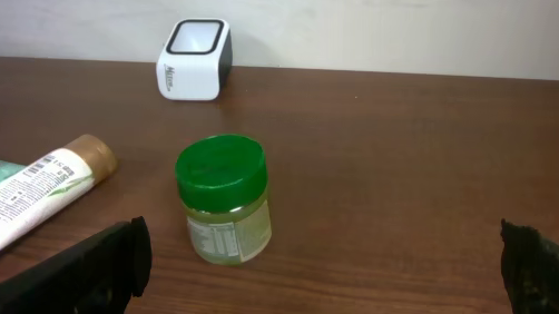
Please say whether the white tube lies to the right of the robot's hand.
a: Yes
b: No
Answer:
b
Operator check: the jar left or right of TCP?
a: left
b: right
Answer:
a
how far forward along the gripper's axis is the white tube relative to the finger tips
a: 0.08 meters
b: 0.16 meters
c: 0.23 meters
d: 0.12 meters
Answer:
b
Report the distance the jar lies ahead of the fingertips along the gripper's heading.
a: 0.05 meters
b: 0.14 meters
c: 0.08 meters
d: 0.25 meters
Answer:
b
